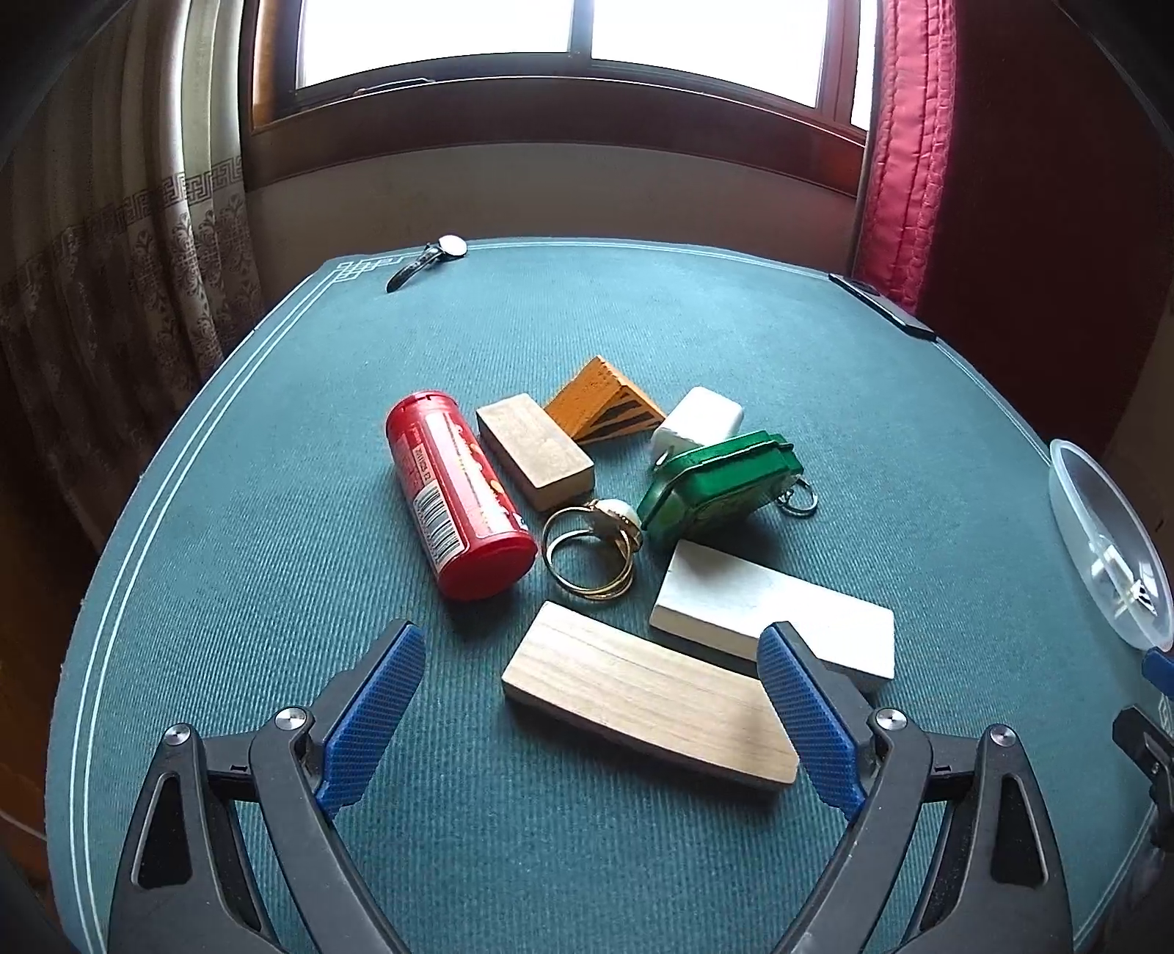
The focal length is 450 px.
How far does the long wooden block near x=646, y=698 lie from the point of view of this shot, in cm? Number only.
11.6
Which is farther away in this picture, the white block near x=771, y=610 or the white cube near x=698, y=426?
white cube
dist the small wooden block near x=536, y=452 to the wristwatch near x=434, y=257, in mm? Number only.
306
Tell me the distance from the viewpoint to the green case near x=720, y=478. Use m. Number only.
0.140
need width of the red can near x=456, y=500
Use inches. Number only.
1.3
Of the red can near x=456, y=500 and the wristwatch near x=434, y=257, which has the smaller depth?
red can
